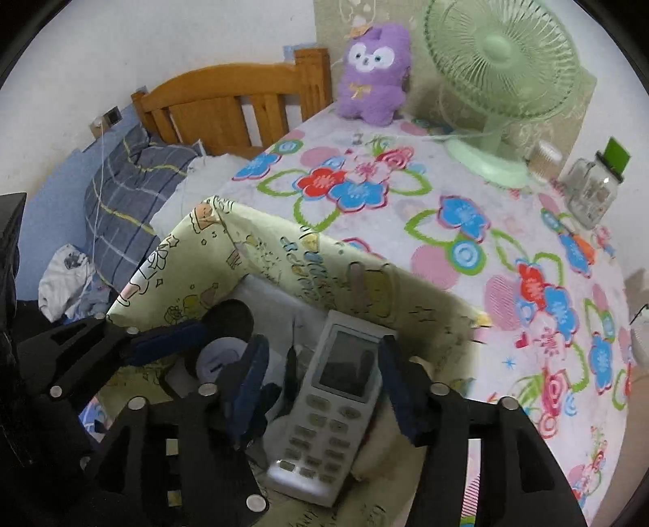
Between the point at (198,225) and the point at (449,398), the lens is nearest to the point at (449,398).
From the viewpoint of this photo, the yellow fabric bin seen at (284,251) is 15 centimetres away.
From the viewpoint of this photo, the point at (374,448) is 11 centimetres away.
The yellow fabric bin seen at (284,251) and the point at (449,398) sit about 12 centimetres from each other.
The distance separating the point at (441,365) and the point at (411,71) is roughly 53 centimetres.
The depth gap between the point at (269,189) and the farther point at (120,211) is 31 centimetres.
